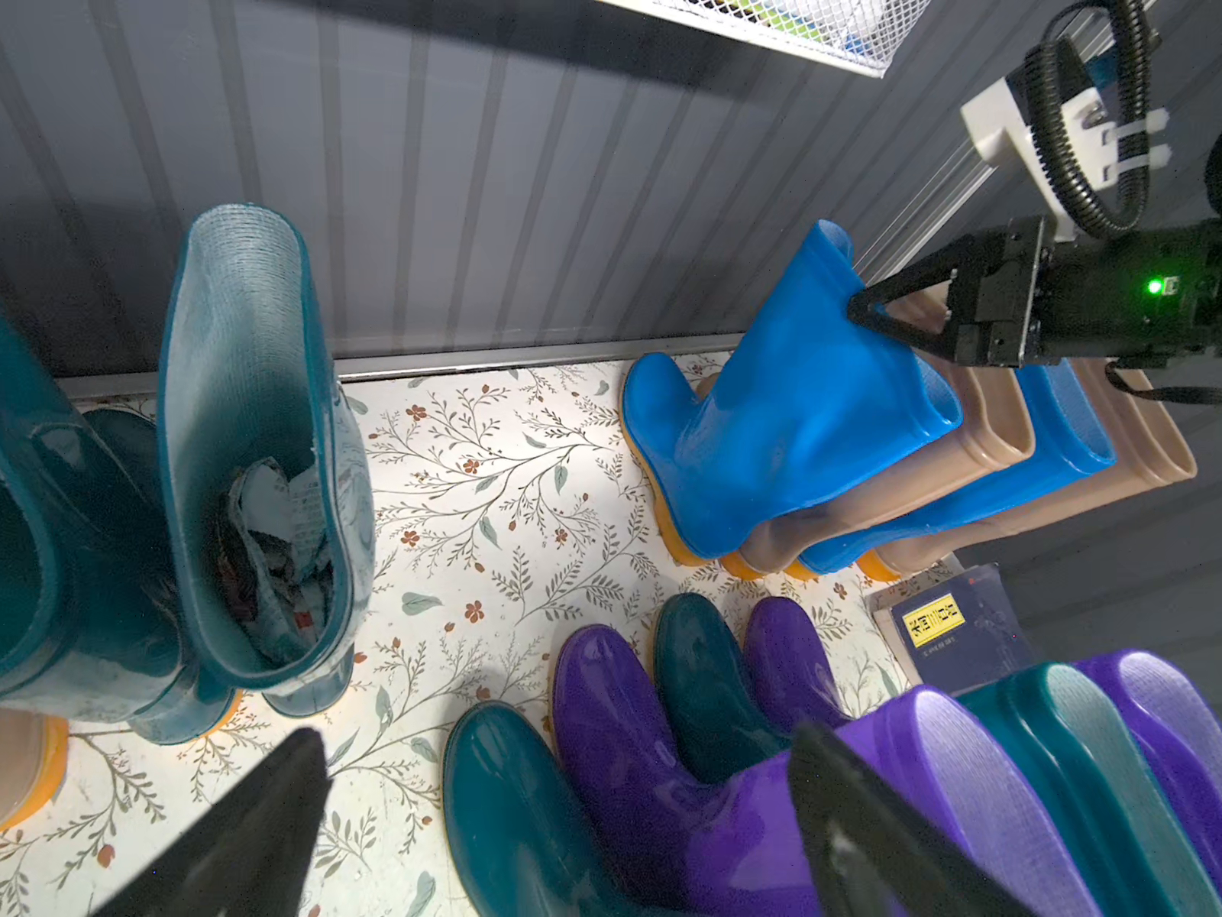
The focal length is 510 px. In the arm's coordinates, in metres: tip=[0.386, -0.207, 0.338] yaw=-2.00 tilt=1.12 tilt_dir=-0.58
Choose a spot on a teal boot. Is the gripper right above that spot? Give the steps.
Teal boot: pixel (521, 838)
Where the gripper would land: (413, 826)
Offset right in the picture: about 0.061 m
Offset up in the picture: about -0.007 m
Picture right, in the arm's axes = (cos(yaw), sin(yaw)) = (cos(-2.00), sin(-2.00)) = (-0.416, -0.909)
Picture up, in the arm's axes = (-sin(yaw), cos(yaw)) = (0.909, -0.416)
Move = offset right * picture right + offset up * picture up = 0.061 * (-0.416, -0.909) + (-0.007) * (0.909, -0.416) = (-0.032, -0.053) m
Target = tip + move = (0.386, -0.207) + (-0.032, -0.053) = (0.354, -0.260) m
Distance to move = sqrt((-0.032)^2 + (-0.053)^2) = 0.062 m
Lined up (within 0.02 m)? 0.062 >= 0.02, so no
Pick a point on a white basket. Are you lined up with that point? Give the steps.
White basket: pixel (847, 33)
Where the gripper would land: (413, 826)
Offset right in the picture: about 0.168 m
Offset up in the picture: about 0.355 m
Picture right, in the arm's axes = (cos(yaw), sin(yaw)) = (cos(-2.00), sin(-2.00)) = (-0.416, -0.909)
Picture up, in the arm's axes = (-sin(yaw), cos(yaw)) = (0.909, -0.416)
Move = offset right * picture right + offset up * picture up = 0.168 * (-0.416, -0.909) + 0.355 * (0.909, -0.416) = (0.253, -0.300) m
Target = tip + move = (0.386, -0.207) + (0.253, -0.300) = (0.639, -0.507) m
Distance to move = sqrt(0.253^2 + (-0.300)^2) = 0.392 m
Lined up (within 0.02 m)? 0.392 >= 0.02, so no
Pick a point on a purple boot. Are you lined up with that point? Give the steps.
Purple boot: pixel (796, 695)
Where the gripper would land: (413, 826)
Offset right in the picture: about 0.288 m
Offset up in the picture: about 0.082 m
Picture right, in the arm's axes = (cos(yaw), sin(yaw)) = (cos(-2.00), sin(-2.00)) = (-0.416, -0.909)
Picture up, in the arm's axes = (-sin(yaw), cos(yaw)) = (0.909, -0.416)
Move = offset right * picture right + offset up * picture up = 0.288 * (-0.416, -0.909) + 0.082 * (0.909, -0.416) = (-0.045, -0.296) m
Target = tip + move = (0.386, -0.207) + (-0.045, -0.296) = (0.341, -0.503) m
Distance to move = sqrt((-0.045)^2 + (-0.296)^2) = 0.299 m
Lined up (within 0.02 m)? 0.299 >= 0.02, so no
